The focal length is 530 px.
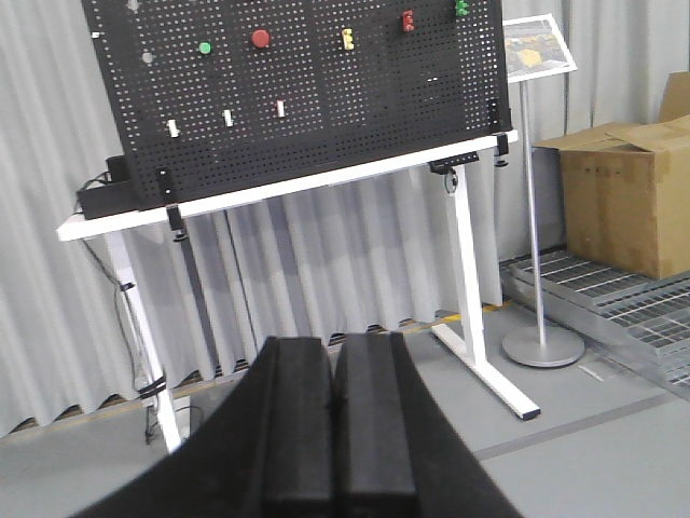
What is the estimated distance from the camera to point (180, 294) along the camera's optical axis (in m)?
1.936

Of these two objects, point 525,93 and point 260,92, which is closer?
point 260,92

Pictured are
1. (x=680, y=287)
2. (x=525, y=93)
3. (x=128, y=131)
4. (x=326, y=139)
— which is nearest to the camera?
(x=128, y=131)

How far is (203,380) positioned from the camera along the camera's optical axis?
2.017m

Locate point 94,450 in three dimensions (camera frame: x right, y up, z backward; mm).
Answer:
(-771, -701, -1742)

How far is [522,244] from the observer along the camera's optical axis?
2410mm

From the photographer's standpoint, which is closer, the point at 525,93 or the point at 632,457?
the point at 632,457

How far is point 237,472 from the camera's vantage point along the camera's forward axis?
0.074 metres

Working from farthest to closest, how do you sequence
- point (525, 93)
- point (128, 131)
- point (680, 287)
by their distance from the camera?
1. point (680, 287)
2. point (525, 93)
3. point (128, 131)

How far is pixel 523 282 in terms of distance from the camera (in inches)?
84.78

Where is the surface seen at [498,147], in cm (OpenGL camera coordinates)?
(42.7, 22.4, -137.0)

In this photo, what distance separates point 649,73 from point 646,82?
0.037 meters

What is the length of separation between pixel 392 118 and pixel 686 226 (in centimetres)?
113.8

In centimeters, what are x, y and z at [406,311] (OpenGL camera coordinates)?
(31.0, -31.8, -220.3)

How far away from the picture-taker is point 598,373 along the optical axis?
1678mm

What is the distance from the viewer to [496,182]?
7.474 ft

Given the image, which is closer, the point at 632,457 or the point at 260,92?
the point at 260,92

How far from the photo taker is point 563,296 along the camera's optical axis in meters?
1.927

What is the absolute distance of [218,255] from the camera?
192.9cm

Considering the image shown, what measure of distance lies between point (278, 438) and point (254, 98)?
119.4 cm

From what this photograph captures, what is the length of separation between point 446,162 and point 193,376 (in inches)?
51.02

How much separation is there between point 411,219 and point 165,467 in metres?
2.035

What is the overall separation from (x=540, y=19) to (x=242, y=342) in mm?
1504
